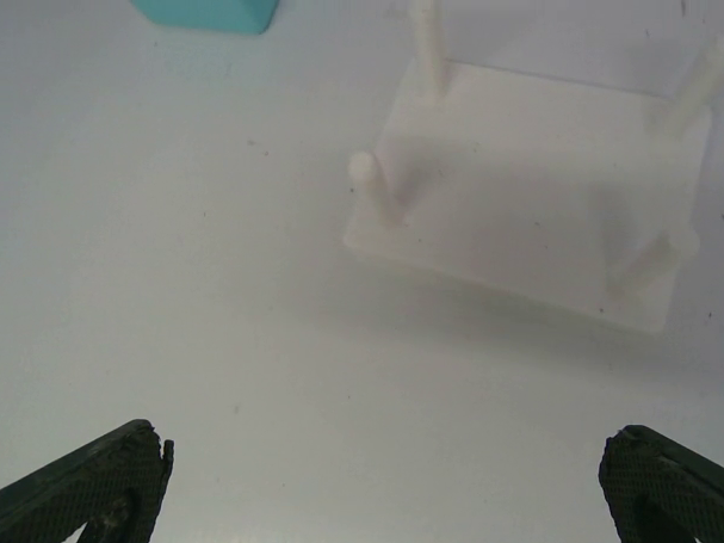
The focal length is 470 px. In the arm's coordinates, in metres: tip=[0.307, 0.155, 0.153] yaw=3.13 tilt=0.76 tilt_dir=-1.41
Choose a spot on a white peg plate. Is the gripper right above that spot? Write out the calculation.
White peg plate: at (544, 214)
Going straight down, the gripper lands at: (429, 434)
Gap right in the image: about 0.065 m
Gap up in the image: about 0.110 m
Image right, in the arm's axes = (cos(yaw), sin(yaw)) = (cos(3.13), sin(3.13)) = (-1.000, 0.012)
Image up, in the arm's axes = (-sin(yaw), cos(yaw)) = (-0.012, -1.000)
Move = gap right * image right + gap up * image up = 0.065 * (-1.000, 0.012) + 0.110 * (-0.012, -1.000) = (-0.066, -0.109) m
New position = tip + move = (0.307, 0.155) + (-0.066, -0.109) = (0.241, 0.046) m
Length of the move = sqrt((-0.066)^2 + (-0.109)^2) = 0.127 m
Lined up (within 0.02 m)? 0.127 >= 0.02, so no
